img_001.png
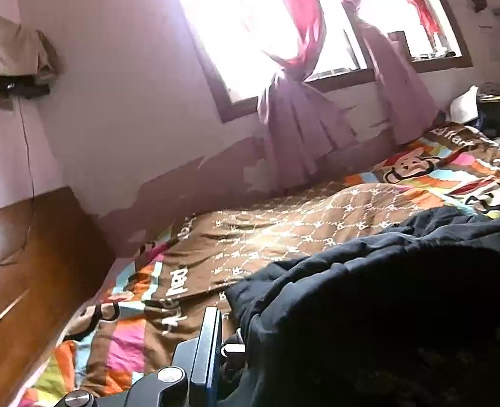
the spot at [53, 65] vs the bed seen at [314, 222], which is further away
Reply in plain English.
The farther one is the spot at [53, 65].

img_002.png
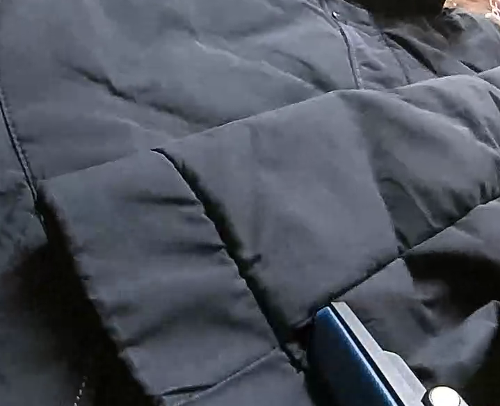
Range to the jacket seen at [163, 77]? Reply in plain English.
The jacket seen at [163, 77] sits about 0.16 meters away.

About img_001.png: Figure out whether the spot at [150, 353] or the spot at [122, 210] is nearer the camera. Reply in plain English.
The spot at [150, 353] is in front.

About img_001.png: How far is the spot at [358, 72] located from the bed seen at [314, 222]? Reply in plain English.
roughly 1.05 meters

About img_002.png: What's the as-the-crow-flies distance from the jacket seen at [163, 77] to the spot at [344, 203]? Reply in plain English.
About 0.09 meters apart.

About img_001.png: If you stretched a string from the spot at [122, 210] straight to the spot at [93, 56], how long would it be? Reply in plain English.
Roughly 0.86 meters in a straight line.

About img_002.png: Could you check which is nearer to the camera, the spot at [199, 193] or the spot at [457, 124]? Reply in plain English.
The spot at [199, 193].

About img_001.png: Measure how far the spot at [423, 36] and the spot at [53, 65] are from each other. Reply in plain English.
That's roughly 2.22 meters.

